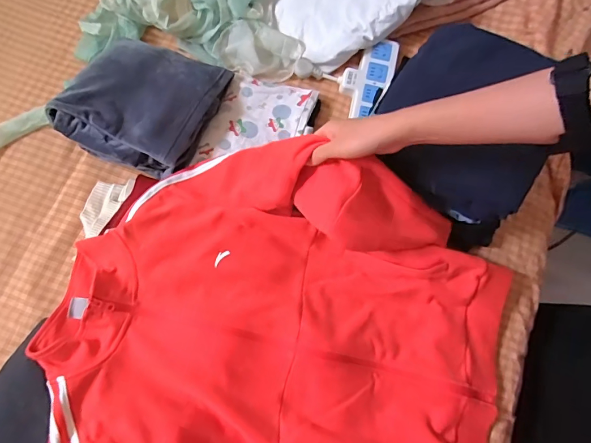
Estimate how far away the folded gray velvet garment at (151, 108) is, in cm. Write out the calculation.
Edge pixels: (47, 102), (192, 156)
True size ≈ 24.7 cm
Size in the image = √((192 − 47)² + (156 − 102)²) = 155 px
Focal length ≈ 390 px
Distance = focal length × true size ÷ size in the image = 390 × 24.7 ÷ 155 = 62.1 cm
